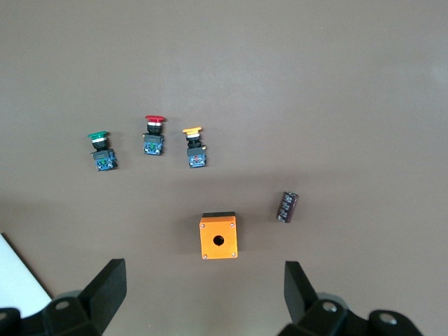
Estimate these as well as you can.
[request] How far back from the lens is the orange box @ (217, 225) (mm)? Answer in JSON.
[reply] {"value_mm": 536}
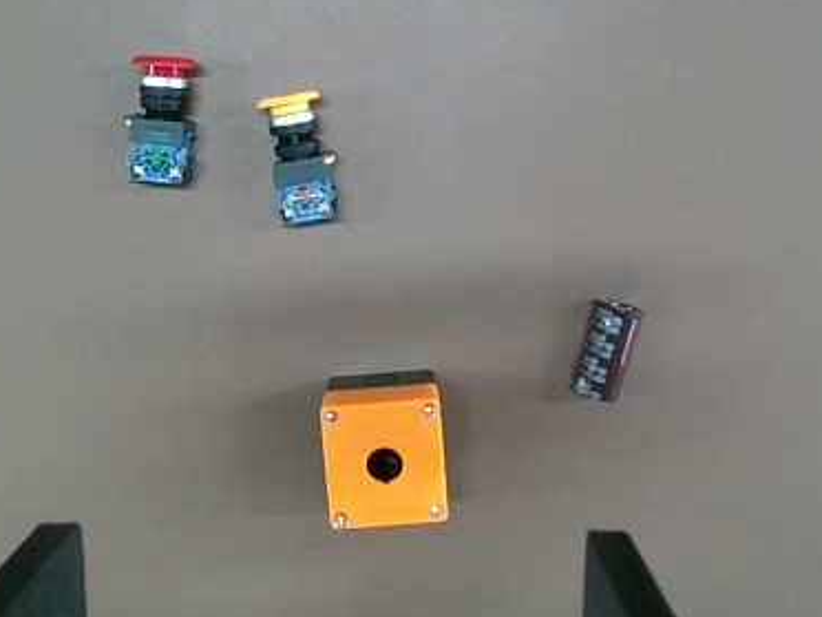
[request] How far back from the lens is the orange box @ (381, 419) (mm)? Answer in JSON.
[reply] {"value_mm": 509}
